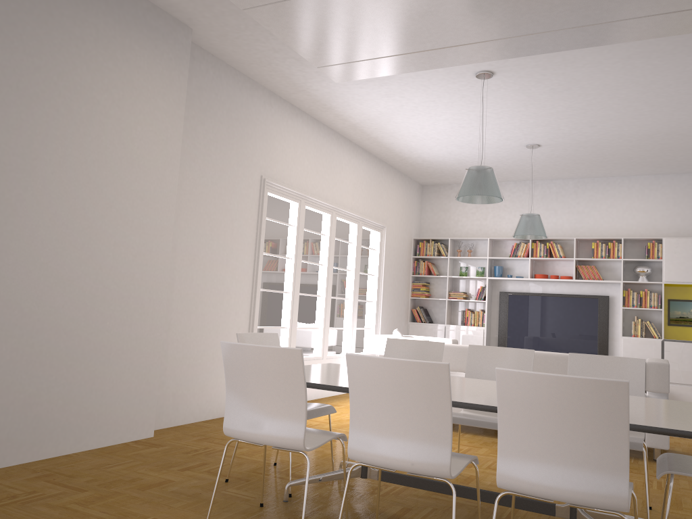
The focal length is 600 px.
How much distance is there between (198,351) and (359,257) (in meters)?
3.52

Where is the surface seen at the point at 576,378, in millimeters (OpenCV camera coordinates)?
(833, 476, 2164)

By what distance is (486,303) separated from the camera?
384 inches

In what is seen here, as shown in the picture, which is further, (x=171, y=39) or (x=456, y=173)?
(x=456, y=173)

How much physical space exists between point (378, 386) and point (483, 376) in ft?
6.49

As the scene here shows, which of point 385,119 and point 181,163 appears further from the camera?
point 385,119

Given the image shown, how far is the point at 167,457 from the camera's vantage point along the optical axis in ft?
14.0

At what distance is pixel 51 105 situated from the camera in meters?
4.06

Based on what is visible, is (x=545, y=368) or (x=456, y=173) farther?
(x=456, y=173)

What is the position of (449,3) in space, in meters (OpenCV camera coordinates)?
(0.73, -1.72, 4.25)

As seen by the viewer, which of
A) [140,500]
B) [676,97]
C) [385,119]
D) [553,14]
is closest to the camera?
[140,500]

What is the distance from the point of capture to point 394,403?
2544 mm

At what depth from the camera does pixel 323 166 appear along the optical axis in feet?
25.3

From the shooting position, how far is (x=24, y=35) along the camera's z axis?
12.7 ft

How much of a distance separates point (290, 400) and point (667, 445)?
3860 millimetres

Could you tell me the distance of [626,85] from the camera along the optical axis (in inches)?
232

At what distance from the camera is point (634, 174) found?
9241 mm

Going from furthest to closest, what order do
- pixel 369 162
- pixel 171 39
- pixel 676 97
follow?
1. pixel 369 162
2. pixel 676 97
3. pixel 171 39

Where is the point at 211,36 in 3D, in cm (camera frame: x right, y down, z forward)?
(-121, -190, 540)

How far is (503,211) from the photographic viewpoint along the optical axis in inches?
401

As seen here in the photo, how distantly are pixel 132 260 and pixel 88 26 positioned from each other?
1.74 metres

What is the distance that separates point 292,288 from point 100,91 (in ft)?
11.0

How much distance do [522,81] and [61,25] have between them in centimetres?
415
